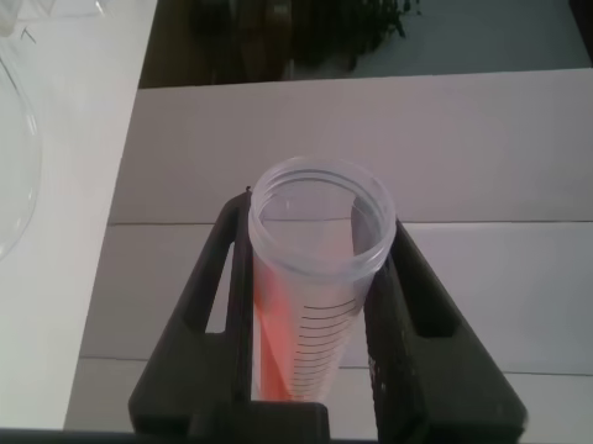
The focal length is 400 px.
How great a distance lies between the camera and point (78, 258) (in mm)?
310

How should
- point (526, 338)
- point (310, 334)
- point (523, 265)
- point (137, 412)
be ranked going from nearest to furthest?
point (137, 412) → point (310, 334) → point (526, 338) → point (523, 265)

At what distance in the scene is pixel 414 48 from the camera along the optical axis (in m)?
3.484

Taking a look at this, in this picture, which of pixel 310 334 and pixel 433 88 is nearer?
pixel 310 334

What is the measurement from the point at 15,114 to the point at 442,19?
406.0 centimetres

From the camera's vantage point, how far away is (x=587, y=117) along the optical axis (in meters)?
1.129

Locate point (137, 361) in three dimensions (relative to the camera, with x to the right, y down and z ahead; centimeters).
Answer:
(-40.8, 35.9, 99.7)

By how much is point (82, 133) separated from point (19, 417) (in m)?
0.215

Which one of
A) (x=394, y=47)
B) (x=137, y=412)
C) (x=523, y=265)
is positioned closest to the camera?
(x=137, y=412)

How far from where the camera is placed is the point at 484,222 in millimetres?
1199

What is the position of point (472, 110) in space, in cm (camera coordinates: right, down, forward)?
(47.5, -30.3, 111.7)

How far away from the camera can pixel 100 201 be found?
0.345 metres

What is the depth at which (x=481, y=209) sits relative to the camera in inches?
46.58

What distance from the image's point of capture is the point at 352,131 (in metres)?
1.124

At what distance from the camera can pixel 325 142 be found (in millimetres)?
1130

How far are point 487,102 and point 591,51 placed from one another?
2.875 meters

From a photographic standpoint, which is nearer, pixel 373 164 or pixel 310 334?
pixel 310 334

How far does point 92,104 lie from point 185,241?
2.784ft

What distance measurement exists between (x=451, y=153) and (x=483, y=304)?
0.417 m

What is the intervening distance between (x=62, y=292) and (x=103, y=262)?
93.4cm

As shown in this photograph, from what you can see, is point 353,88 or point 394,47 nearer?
point 353,88

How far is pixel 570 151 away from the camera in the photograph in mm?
1150

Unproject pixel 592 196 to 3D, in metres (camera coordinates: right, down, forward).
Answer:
(0.840, -0.072, 1.188)
